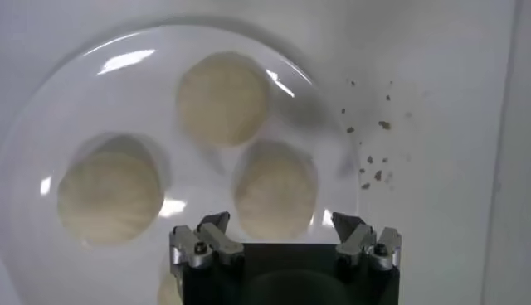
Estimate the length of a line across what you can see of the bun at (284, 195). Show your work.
True span ≈ 8.4 cm
Endpoints: (235, 195), (315, 195)
Span in the image = 315 - 235 = 80 px
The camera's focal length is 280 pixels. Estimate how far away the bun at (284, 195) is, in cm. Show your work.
Depth = focal length × true span / span in the image = 280 × 8.4 / 80 = 29.4 cm
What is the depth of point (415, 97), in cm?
31.6
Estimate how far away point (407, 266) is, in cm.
33.1
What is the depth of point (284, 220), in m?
0.284
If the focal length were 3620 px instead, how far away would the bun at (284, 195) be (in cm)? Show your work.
Depth = focal length × true span / span in the image = 3620 × 8.4 / 80 = 380.1 cm
